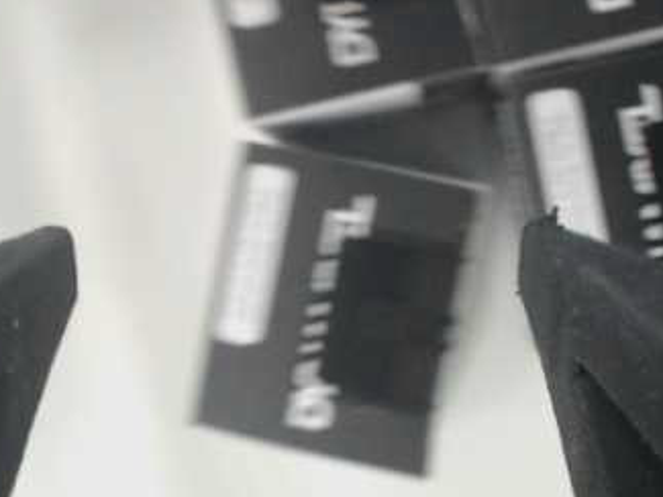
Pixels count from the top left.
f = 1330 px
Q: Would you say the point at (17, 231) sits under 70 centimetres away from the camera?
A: yes
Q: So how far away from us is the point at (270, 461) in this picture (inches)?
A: About 12.2 inches.
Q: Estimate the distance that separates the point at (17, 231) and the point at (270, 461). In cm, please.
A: Roughly 8.1 centimetres.
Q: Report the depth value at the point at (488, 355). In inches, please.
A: About 12.0 inches from the camera.
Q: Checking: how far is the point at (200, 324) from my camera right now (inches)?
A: Maybe 12.2 inches.
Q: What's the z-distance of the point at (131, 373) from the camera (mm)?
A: Somewhere near 312 millimetres.
